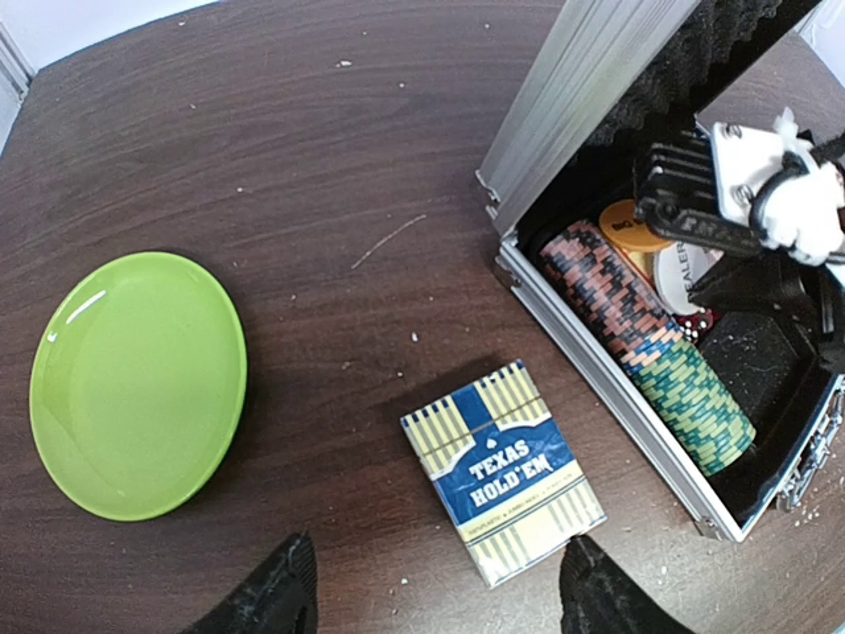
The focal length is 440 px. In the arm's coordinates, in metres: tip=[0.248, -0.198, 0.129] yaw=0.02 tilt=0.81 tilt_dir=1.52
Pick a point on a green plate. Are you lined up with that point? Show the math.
Green plate: at (139, 383)
Spot straight below the gripper: (418, 528)
Gap right in the image ≈ -0.161 m
Gap up in the image ≈ 0.064 m
Image right, in the arm's axes = (cos(yaw), sin(yaw)) = (cos(0.02), sin(0.02)) = (1.000, 0.020)
Image up, in the arm's axes = (-sin(yaw), cos(yaw)) = (-0.020, 1.000)
Move = gap right × image right + gap up × image up = -0.161 × (1.000, 0.020) + 0.064 × (-0.020, 1.000) = (-0.162, 0.061) m
Target = tip + move = (0.248, -0.198) + (-0.162, 0.061) = (0.086, -0.137) m
Distance to move = √((-0.162)² + 0.061²) = 0.173 m
Lined up (within 0.02 m)? 0.173 ≥ 0.02, so no
